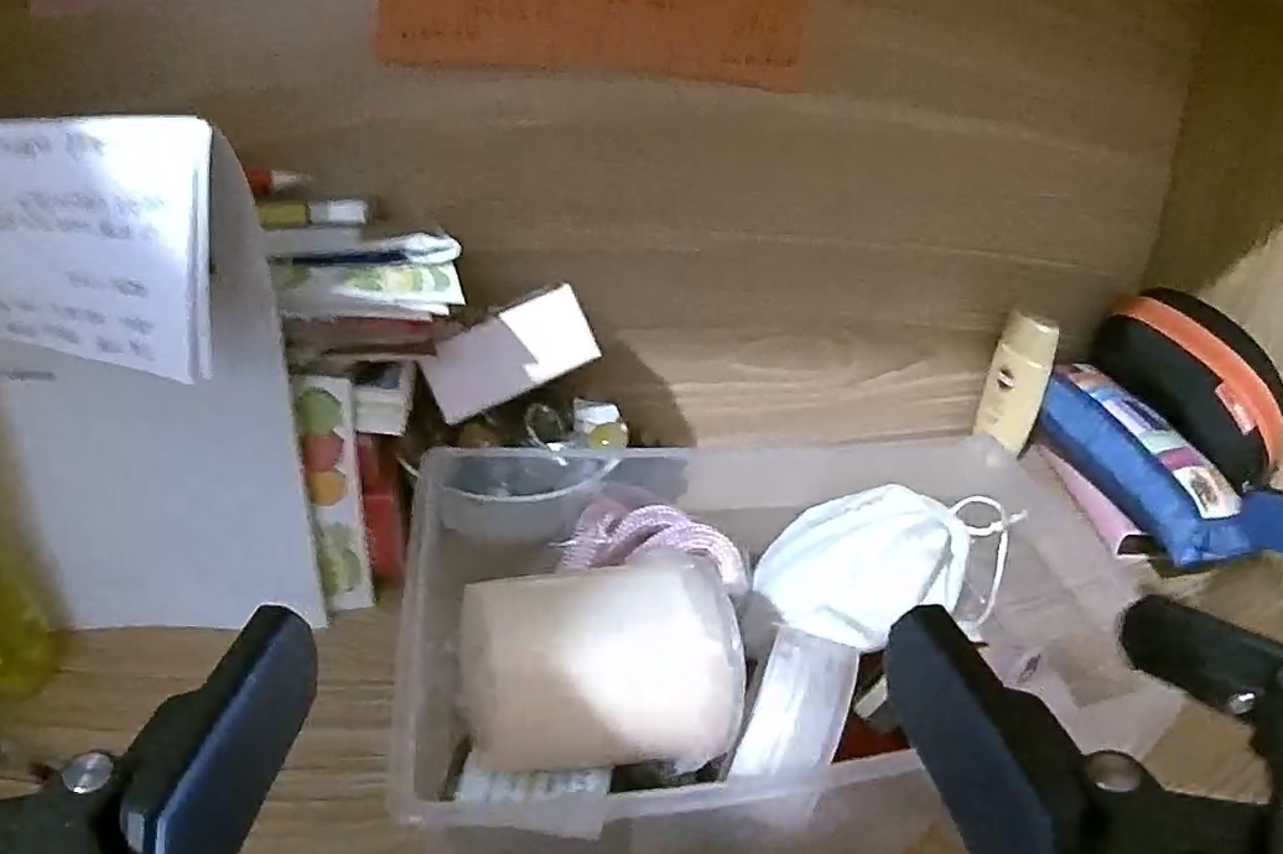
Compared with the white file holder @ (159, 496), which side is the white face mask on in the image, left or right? Right
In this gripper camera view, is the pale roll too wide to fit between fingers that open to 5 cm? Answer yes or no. Yes
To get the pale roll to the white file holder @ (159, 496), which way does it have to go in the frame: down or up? Up
